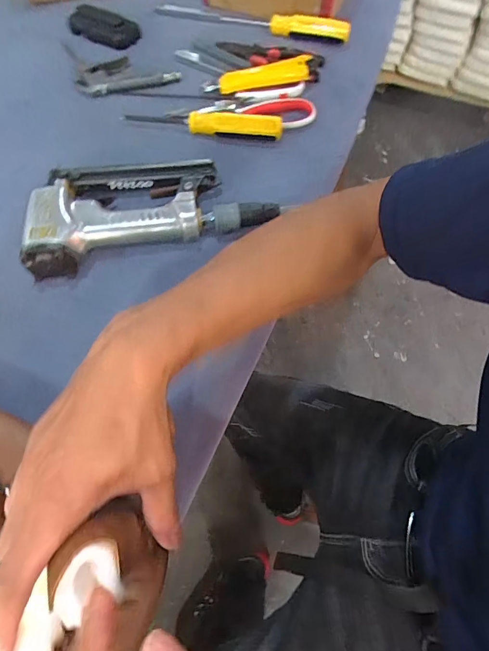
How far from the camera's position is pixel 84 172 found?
419 mm

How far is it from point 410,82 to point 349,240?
1.40 metres

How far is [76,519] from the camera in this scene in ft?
0.65

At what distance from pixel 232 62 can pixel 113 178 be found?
0.30 metres

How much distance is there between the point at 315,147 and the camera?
1.617ft

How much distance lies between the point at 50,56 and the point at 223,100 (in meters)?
0.29

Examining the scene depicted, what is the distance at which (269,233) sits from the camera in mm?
281

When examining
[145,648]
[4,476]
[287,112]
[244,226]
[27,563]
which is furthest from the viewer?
[287,112]

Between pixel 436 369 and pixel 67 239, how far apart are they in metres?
1.10

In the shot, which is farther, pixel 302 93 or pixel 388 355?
pixel 388 355

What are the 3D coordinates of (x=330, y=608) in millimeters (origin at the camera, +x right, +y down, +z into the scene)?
(103, 339, 463)

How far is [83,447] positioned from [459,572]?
39.5 cm

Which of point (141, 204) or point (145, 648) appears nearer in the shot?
point (145, 648)

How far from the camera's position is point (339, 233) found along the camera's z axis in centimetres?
28.4

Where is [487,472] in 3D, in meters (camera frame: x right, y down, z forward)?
(0.230, 0.139, 0.366)

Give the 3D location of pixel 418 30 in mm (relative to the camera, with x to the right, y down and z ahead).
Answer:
(583, -990, 1297)

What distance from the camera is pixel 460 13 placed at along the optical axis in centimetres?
127.3

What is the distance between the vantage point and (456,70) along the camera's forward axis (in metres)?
1.35

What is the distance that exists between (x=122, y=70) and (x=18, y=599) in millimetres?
595

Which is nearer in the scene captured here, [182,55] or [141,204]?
[141,204]

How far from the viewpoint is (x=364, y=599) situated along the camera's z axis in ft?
1.46

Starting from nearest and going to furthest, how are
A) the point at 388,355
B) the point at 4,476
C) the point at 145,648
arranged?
1. the point at 145,648
2. the point at 4,476
3. the point at 388,355

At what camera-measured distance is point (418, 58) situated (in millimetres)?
1342
